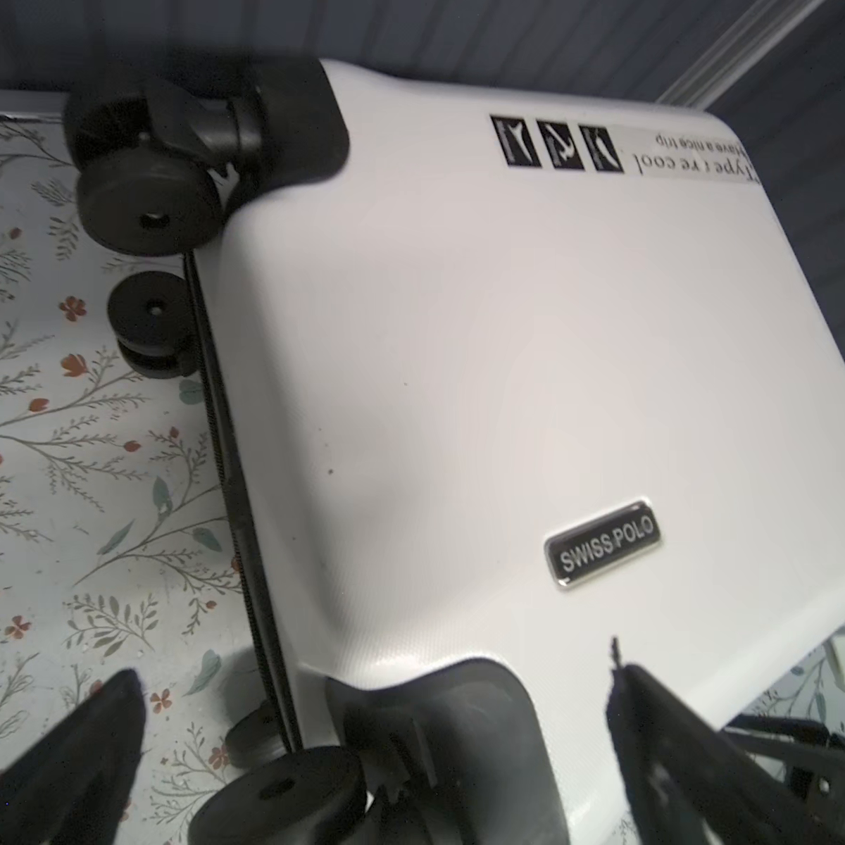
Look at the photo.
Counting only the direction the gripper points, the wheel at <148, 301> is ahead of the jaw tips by 0.252 meters.
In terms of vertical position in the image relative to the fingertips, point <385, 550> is further up.
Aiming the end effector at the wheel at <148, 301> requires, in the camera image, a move up.
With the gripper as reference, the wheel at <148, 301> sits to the left.
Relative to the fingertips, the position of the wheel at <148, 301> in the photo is higher.
